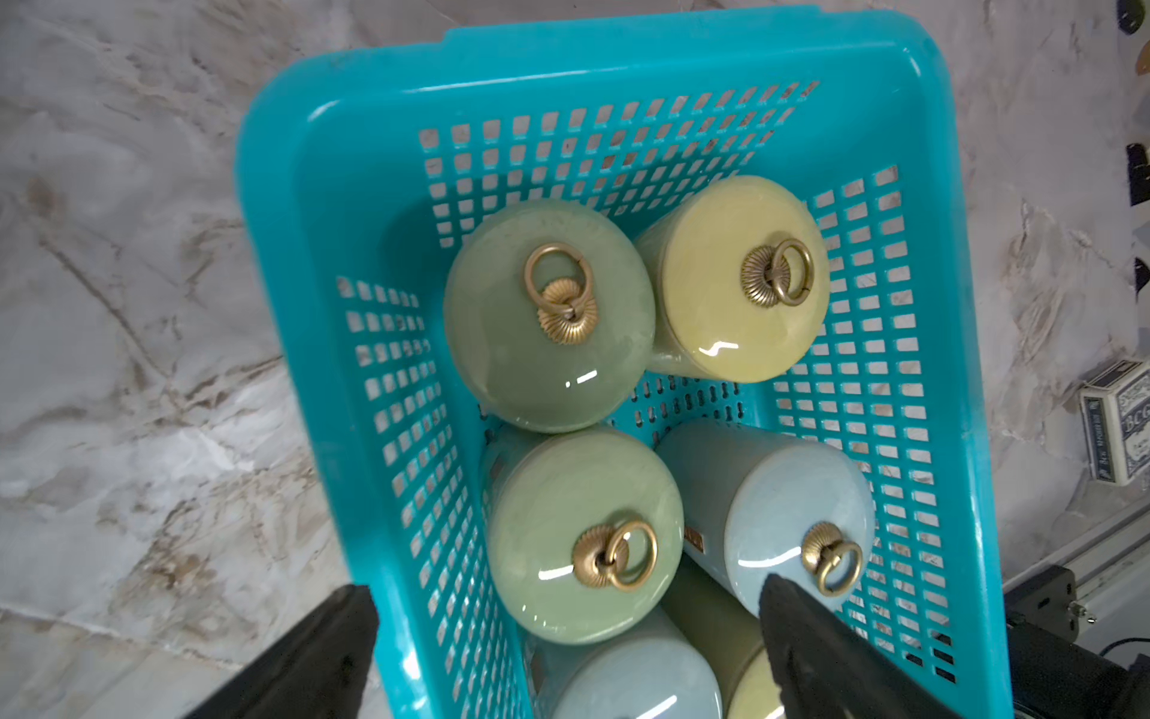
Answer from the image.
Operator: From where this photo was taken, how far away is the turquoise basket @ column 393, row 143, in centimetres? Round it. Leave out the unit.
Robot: 13
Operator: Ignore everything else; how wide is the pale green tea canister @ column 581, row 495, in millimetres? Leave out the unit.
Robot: 77
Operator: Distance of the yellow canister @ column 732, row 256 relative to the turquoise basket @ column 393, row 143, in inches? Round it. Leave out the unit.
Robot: 5
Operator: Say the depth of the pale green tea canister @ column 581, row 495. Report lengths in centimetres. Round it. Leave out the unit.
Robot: 15
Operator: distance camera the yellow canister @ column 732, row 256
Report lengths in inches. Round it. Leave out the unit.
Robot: 6
